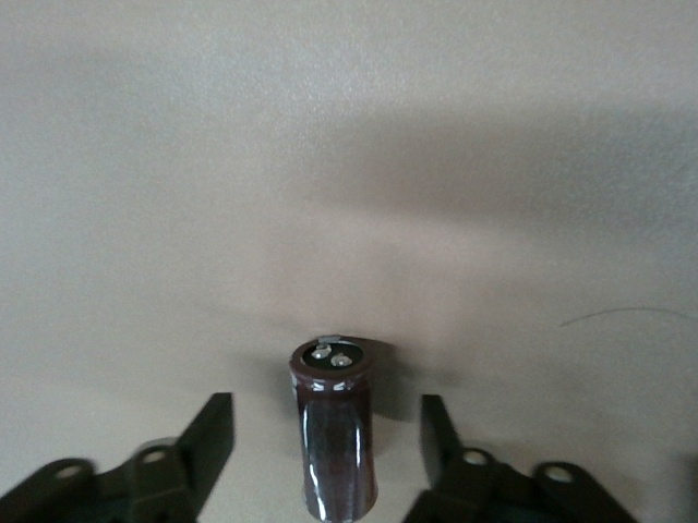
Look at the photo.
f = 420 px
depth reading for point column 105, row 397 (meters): 0.196
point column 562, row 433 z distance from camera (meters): 0.154
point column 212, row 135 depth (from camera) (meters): 0.148
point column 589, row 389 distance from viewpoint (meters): 0.147
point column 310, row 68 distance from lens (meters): 0.135
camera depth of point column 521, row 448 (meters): 0.159
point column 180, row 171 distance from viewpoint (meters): 0.154
